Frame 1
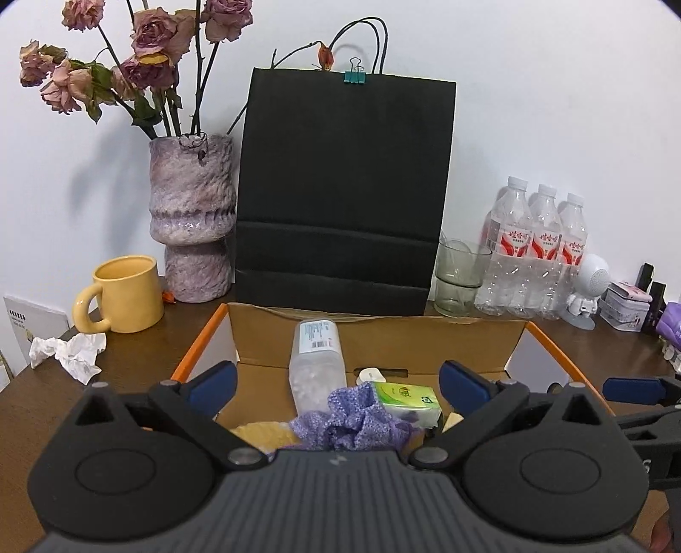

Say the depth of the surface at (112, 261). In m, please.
0.367
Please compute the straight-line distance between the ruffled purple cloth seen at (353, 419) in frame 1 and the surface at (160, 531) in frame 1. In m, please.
0.111
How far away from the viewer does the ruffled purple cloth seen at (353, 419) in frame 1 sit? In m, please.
0.136
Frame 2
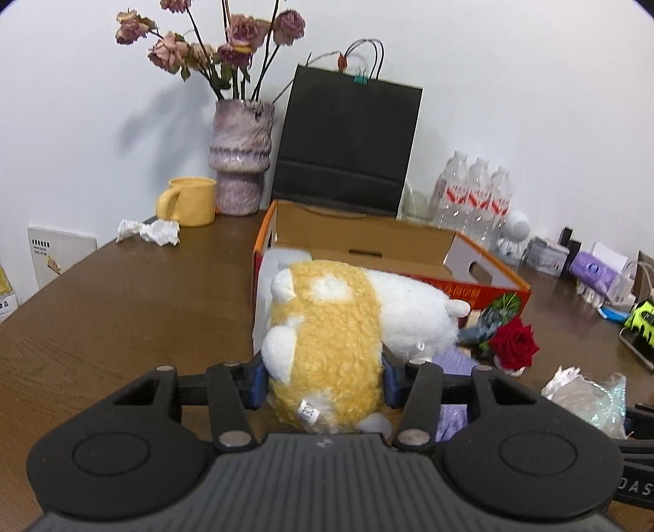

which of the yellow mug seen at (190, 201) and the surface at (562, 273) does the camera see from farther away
surface at (562, 273)
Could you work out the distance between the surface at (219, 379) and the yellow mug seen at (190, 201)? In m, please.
0.479
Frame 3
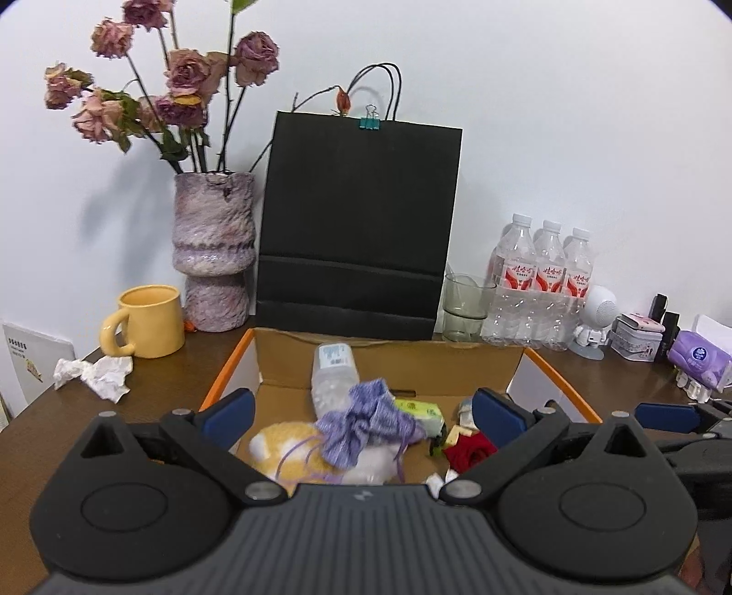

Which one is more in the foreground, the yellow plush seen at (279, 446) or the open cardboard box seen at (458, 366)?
yellow plush
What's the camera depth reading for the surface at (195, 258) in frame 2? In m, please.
0.404
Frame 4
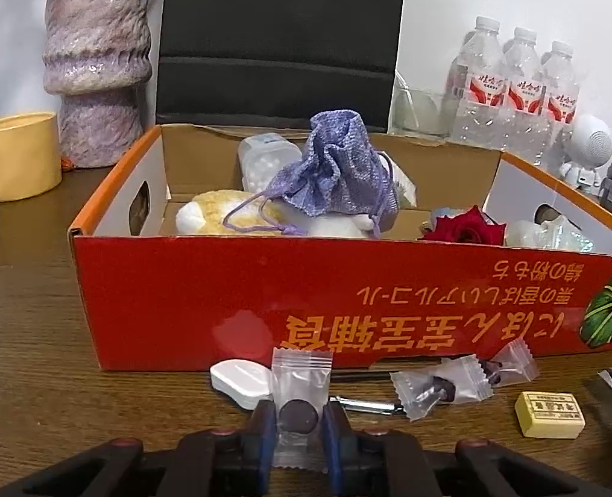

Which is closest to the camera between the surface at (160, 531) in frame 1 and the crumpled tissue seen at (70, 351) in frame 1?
surface at (160, 531) in frame 1
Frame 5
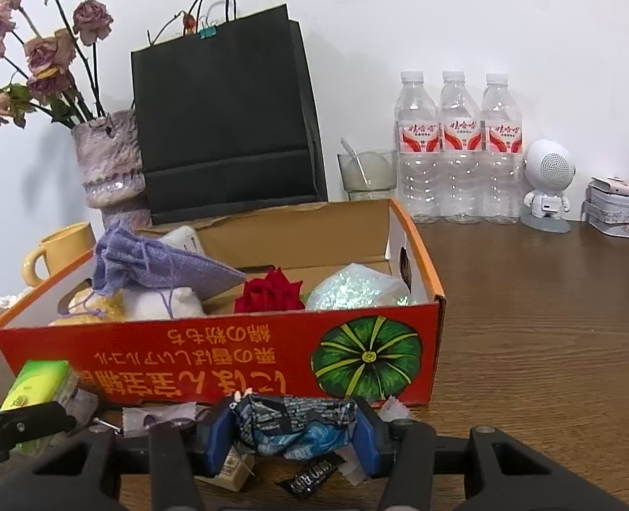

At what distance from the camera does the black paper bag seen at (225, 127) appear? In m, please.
0.479
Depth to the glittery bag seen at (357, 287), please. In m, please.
0.232
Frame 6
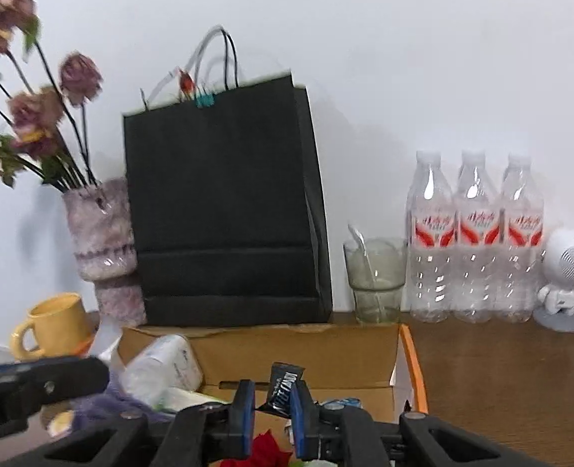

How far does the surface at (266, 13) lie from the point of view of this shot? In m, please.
0.487
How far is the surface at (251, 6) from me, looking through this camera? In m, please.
0.489
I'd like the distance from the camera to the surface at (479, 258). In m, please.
0.437
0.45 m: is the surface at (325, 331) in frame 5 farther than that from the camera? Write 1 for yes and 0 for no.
0
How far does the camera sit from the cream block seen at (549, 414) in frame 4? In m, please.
0.174
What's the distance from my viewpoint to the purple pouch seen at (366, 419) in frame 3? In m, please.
0.199
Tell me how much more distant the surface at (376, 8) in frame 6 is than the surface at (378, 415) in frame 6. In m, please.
0.146
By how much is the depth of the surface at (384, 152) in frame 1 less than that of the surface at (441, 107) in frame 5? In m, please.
0.147
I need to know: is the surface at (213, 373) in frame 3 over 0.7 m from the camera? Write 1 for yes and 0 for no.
0
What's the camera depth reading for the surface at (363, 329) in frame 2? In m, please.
0.132
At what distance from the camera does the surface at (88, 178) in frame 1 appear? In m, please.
0.475
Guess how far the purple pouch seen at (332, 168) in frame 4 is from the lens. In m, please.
0.214
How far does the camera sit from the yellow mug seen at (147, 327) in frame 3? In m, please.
0.377
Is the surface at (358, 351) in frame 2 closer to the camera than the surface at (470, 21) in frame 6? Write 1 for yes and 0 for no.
1
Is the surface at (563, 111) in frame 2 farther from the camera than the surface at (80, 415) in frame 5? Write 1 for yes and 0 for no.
1
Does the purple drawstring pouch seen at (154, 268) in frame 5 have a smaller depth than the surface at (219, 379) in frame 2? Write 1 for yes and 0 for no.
0
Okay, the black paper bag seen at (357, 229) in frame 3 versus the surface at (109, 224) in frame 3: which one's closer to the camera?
black paper bag seen at (357, 229) in frame 3
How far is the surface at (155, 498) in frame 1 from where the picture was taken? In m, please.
0.040
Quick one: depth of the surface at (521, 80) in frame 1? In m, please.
0.375
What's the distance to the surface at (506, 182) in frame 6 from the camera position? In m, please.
0.431
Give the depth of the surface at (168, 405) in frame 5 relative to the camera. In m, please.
0.215
